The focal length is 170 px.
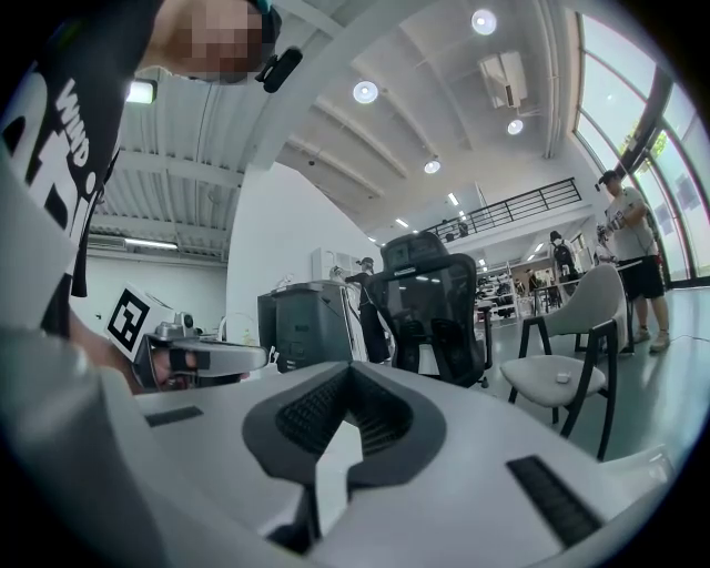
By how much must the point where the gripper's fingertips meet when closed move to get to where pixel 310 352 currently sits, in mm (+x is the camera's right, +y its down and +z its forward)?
(-293, 448, 982)

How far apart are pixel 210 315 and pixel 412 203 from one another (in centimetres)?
778.7

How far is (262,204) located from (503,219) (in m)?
6.45

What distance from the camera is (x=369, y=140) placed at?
183.02 inches

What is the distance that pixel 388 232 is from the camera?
8196 mm

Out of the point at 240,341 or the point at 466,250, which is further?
the point at 466,250

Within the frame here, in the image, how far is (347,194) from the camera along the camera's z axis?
6960 millimetres

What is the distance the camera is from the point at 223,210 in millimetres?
2338

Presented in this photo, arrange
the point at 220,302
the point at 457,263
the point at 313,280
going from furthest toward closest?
the point at 220,302 → the point at 313,280 → the point at 457,263

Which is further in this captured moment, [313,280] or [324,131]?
[324,131]

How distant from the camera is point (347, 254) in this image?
317.5 centimetres

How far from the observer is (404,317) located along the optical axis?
0.82m

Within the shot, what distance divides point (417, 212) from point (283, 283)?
292.01 inches

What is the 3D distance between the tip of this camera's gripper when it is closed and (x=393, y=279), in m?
0.66

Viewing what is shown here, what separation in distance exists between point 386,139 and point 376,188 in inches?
86.87

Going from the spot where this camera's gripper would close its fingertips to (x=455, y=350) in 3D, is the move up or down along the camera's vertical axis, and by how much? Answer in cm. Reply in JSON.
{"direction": "down", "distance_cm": 28.5}

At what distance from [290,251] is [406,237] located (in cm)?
215.2

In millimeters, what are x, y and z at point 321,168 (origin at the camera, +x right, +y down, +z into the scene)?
(-1187, -4097, 5452)

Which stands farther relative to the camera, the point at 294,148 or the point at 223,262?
the point at 294,148

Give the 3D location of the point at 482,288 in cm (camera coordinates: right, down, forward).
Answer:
(400.6, 29.1, 449.9)

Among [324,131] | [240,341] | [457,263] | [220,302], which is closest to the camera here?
[457,263]

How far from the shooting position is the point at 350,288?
1501mm

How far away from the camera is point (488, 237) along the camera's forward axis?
4510 mm

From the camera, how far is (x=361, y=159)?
18.068 ft

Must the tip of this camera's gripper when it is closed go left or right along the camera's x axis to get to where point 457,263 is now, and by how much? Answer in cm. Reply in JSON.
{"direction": "right", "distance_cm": 40.6}

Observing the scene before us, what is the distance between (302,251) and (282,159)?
4453 millimetres

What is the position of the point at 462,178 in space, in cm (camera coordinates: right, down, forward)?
(392.2, -368.0, 491.6)
